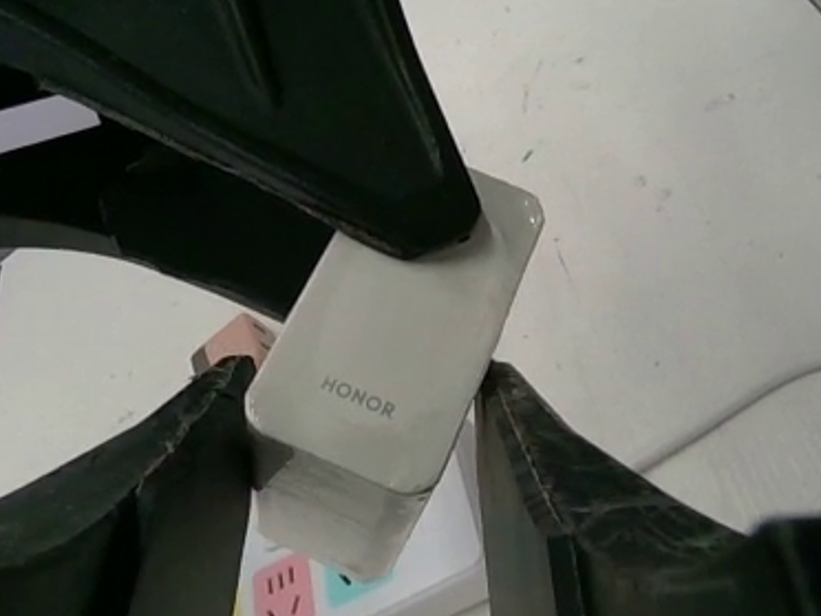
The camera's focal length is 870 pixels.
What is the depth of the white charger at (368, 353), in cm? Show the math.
True size: about 2.8 cm
Endpoints: (287, 318), (473, 399)
Size in the image = sqrt((473 - 287)^2 + (399 - 318)^2) = 203 px
Depth = focal length * true size / size in the image = 870 * 2.8 / 203 = 12.0 cm
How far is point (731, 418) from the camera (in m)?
0.332
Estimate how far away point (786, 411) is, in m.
0.320
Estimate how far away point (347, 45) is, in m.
0.133
